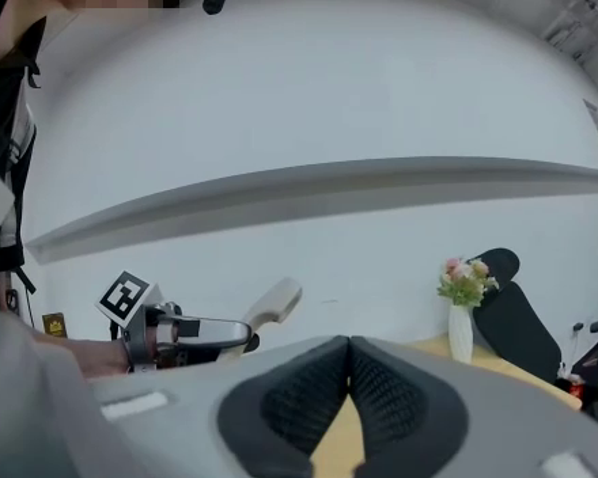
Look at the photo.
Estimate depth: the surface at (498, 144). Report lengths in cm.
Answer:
62.2
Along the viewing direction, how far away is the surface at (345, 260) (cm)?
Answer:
82.7
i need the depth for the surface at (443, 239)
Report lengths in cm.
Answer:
77.5
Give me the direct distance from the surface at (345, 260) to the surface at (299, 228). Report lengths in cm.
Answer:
23.2
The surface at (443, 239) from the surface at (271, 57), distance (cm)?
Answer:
118.0
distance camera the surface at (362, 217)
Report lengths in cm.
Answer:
83.7
